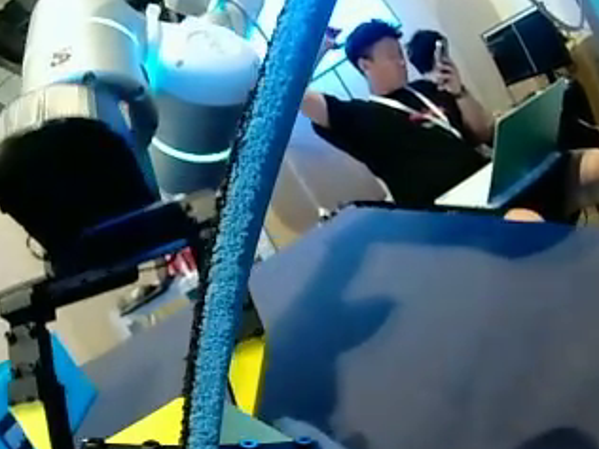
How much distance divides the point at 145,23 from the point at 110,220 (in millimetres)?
210

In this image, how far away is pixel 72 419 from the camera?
0.48 m

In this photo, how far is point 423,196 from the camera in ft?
4.37

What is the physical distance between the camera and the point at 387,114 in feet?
4.52

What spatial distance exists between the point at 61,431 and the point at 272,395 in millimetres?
245

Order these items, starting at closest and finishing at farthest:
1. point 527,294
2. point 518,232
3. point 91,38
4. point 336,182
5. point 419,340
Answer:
point 91,38
point 527,294
point 419,340
point 518,232
point 336,182

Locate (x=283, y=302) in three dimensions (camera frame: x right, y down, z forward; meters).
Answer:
(-0.023, 0.118, 0.607)

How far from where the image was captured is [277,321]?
1.800 feet

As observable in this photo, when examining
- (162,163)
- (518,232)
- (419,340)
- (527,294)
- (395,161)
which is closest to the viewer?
(527,294)

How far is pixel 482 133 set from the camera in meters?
1.41

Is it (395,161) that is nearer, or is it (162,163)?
(162,163)

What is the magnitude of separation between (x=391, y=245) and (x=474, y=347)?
32.2 cm

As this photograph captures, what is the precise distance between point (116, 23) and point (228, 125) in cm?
12.9

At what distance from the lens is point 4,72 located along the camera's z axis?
430.1cm

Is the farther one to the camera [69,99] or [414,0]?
[414,0]

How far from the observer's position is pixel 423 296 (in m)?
0.40

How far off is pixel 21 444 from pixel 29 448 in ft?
0.05

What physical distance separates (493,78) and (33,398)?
2.75 meters

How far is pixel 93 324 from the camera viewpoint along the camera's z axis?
2.26 meters

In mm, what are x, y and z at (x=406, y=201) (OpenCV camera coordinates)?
(387, -82, 1403)

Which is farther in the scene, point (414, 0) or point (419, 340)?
point (414, 0)

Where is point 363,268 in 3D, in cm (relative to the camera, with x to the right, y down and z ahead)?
(9.2, 6.1, 56.9)

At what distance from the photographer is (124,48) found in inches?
9.43
